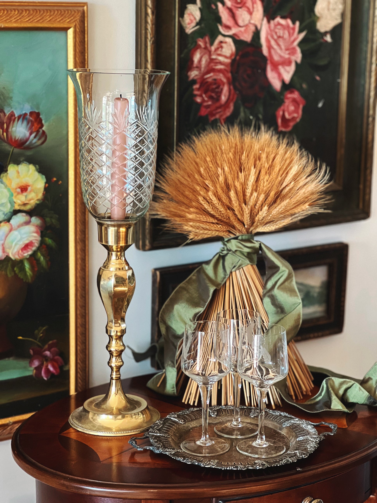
Distance (the brass candlestick seen at 116,214, the silver serving tray seen at 232,460): 0.38 meters
dist the wheat sheaf bundle seen at 241,206 to the pink taper candle seen at 119,159: 0.22 meters
lens-to-wheat sheaf bundle seen at 241,206 distance: 1.44 meters
distance between the crystal wine glass seen at 205,373 and the surface at 357,69: 0.84 meters
